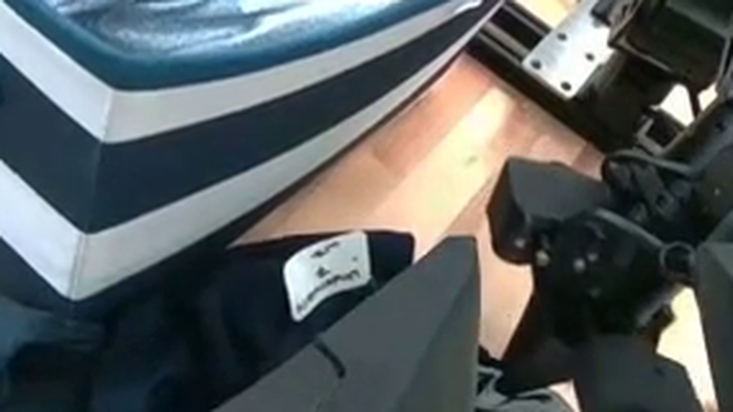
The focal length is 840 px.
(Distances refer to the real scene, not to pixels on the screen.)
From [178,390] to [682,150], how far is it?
28.4 centimetres

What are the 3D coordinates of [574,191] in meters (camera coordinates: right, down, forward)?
(0.101, -0.007, 0.395)

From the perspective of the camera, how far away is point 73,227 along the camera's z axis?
1.118 ft

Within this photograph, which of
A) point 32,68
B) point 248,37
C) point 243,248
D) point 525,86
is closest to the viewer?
point 32,68

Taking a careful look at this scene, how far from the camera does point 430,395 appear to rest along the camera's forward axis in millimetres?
78

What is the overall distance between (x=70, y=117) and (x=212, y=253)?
21.1 centimetres

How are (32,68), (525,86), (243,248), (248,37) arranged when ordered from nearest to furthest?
1. (32,68)
2. (248,37)
3. (243,248)
4. (525,86)

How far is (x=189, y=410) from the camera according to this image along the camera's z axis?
1.515ft

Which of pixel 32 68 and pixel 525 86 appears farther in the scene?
pixel 525 86

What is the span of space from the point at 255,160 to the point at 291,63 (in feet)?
0.305

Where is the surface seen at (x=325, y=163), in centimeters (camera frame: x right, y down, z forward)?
(-2.2, -2.5, 49.6)

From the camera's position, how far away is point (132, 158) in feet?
0.969

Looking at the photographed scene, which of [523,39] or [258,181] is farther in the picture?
[523,39]

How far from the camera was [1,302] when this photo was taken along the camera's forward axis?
42.6 cm

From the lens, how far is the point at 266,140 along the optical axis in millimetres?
349

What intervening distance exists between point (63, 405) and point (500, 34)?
43.5cm

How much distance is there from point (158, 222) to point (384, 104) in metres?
0.136

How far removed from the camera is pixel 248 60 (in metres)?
0.270

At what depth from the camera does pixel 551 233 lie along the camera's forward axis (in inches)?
14.85

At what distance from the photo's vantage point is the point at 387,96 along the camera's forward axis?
435mm

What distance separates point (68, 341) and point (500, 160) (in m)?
0.327

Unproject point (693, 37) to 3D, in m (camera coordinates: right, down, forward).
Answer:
(0.234, -0.120, 0.564)
